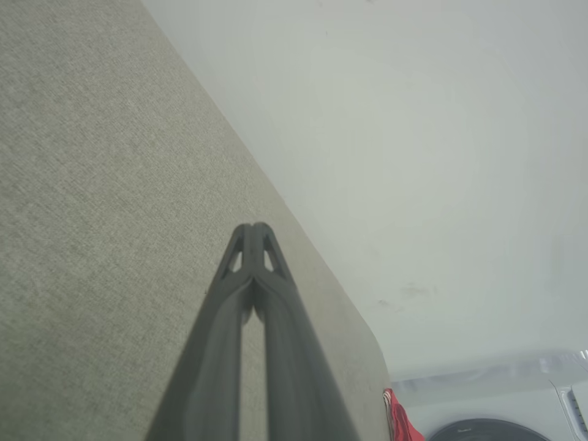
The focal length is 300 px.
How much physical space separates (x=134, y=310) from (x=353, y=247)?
0.669m

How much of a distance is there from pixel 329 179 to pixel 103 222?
1.783ft

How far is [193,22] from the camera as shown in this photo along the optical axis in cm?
47.8

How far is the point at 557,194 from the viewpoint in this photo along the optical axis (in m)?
0.685

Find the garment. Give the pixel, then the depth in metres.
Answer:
(399, 423), 0.541 metres

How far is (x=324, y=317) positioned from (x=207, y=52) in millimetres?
481

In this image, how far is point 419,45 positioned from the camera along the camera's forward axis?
0.509 m

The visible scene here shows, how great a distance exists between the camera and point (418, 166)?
0.650 m

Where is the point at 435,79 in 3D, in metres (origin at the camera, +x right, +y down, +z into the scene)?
(0.251, -0.251, 0.543)

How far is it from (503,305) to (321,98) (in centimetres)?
81.8

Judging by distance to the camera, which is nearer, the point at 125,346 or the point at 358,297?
the point at 125,346

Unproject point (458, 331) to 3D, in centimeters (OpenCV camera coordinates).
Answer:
(52.3, 35.2, 100.6)

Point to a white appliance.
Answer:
[486, 398]

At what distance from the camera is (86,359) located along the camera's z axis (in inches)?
5.47

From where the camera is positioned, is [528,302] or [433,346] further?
[433,346]

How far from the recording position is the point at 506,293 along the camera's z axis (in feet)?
2.923

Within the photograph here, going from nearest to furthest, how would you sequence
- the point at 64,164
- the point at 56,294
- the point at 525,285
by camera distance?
the point at 56,294, the point at 64,164, the point at 525,285

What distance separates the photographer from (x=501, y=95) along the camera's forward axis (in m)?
0.560

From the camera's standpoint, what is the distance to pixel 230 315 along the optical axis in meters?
0.068
